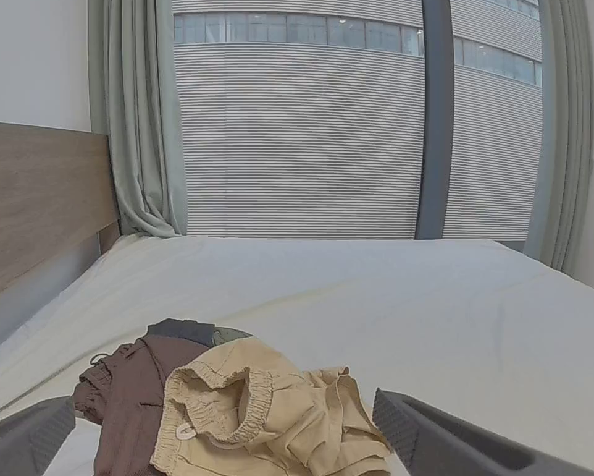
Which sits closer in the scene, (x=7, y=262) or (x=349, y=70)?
(x=7, y=262)

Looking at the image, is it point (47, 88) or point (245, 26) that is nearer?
point (47, 88)

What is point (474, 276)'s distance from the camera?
3.761 ft

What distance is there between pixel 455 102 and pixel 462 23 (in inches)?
17.97

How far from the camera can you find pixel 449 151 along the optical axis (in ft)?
5.30

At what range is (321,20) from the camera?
142.7cm

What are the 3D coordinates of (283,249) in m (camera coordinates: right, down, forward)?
(-0.055, 0.046, 1.314)

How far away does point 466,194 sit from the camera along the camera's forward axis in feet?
5.62

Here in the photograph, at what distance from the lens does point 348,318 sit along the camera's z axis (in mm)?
795

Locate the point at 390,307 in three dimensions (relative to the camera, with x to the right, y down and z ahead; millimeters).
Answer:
(258, 185, 871)

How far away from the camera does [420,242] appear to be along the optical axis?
5.178 feet

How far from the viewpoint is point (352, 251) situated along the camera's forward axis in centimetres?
135.5

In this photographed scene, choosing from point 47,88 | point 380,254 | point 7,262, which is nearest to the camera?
point 7,262

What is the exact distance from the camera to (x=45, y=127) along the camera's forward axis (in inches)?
28.30

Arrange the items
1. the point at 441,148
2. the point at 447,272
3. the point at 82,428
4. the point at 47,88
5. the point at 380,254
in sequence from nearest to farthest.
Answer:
1. the point at 82,428
2. the point at 47,88
3. the point at 447,272
4. the point at 380,254
5. the point at 441,148

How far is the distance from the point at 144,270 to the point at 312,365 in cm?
65.1

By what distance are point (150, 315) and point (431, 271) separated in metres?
0.98

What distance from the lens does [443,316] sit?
0.84 metres

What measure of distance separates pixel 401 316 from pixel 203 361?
1.823 feet

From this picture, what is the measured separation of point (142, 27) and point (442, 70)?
1.44 meters

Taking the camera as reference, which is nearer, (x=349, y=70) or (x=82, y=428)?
(x=82, y=428)

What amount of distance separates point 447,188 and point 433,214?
15.4 centimetres

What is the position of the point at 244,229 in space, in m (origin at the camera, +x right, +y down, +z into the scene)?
(-0.261, -0.043, 1.592)
